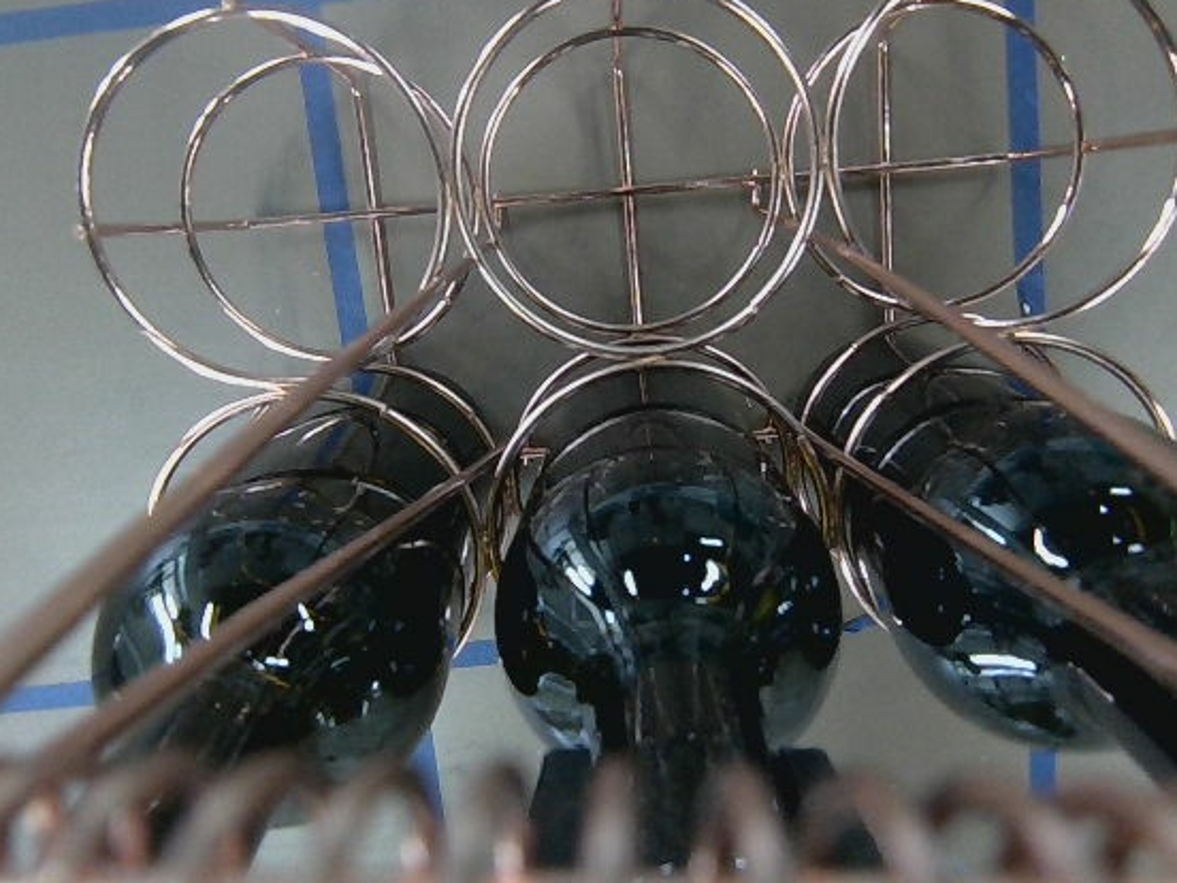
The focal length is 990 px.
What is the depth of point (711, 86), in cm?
32.9
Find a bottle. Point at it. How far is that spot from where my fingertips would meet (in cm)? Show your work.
Where the fingertips would meet: at (685, 810), depth ≈ 16.0 cm
Bottle: at (632, 668), depth ≈ 16.4 cm
Forward = object depth − fingertip depth = 16.4 − 16.0 = 0.4 cm
Right of the fingertips ≈ -0.8 cm
Down from the fingertips ≈ -2.2 cm
Total distance = √(forward² + right² + down²) = √(0.4² + (-0.8)² + (-2.2)²) = 2.4 cm
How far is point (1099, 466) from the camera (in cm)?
18.7
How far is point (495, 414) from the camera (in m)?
0.349
